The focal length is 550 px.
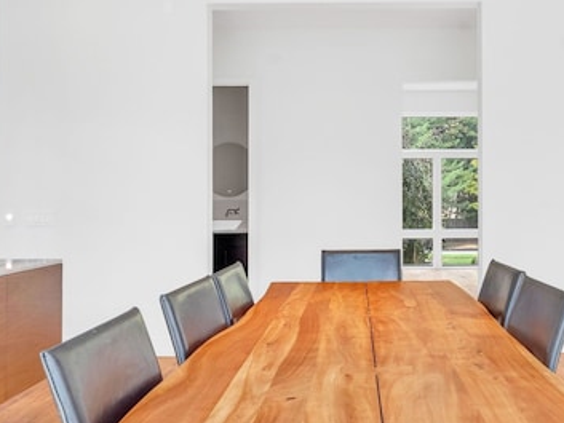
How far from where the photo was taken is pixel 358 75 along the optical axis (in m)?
5.23

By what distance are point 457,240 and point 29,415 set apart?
18.5 feet

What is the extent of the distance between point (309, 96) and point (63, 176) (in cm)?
229

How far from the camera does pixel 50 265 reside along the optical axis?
9.18 feet

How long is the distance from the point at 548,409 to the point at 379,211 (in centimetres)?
422

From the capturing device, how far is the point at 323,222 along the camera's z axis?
522 cm

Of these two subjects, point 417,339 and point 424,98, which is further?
point 424,98

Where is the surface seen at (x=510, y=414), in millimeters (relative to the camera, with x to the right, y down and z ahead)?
(428, 382, 982)

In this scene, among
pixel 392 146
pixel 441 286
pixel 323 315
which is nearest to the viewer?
pixel 323 315

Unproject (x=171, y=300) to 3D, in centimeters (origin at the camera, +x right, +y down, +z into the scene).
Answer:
(-32, 27, 171)

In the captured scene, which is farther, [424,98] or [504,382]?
[424,98]

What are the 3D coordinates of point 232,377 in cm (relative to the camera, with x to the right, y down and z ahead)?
(-11, 38, 129)

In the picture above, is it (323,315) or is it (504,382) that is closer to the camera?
(504,382)

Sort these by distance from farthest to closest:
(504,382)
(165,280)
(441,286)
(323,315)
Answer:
(165,280) > (441,286) > (323,315) > (504,382)

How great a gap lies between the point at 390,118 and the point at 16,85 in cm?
303

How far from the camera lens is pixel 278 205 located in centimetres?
527

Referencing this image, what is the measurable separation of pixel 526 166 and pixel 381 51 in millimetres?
2192

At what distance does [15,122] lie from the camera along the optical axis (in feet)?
13.5

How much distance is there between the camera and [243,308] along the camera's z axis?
7.91 ft

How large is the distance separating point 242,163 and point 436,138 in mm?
2969

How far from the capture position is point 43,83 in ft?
13.3

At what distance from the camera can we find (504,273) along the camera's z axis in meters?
2.13

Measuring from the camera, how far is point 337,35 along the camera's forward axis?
207 inches
